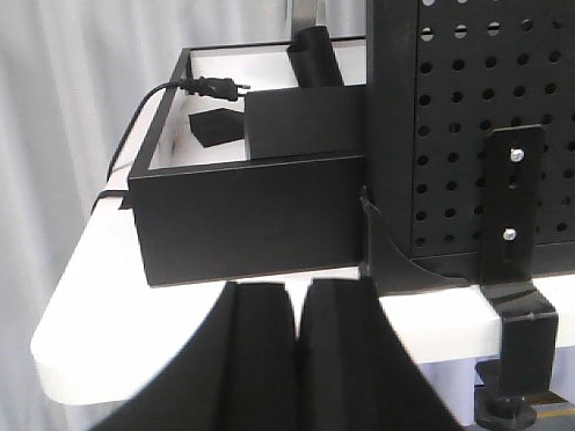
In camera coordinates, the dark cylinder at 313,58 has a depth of 654 mm.
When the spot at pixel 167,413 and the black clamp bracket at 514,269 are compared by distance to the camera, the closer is the spot at pixel 167,413.
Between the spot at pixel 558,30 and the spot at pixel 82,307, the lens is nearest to the spot at pixel 558,30.
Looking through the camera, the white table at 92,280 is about 363 mm away.
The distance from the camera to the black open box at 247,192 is 329 mm.
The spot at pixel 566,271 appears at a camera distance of 331 mm.
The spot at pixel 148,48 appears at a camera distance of 990 mm.
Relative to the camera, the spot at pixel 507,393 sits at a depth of 321 mm.
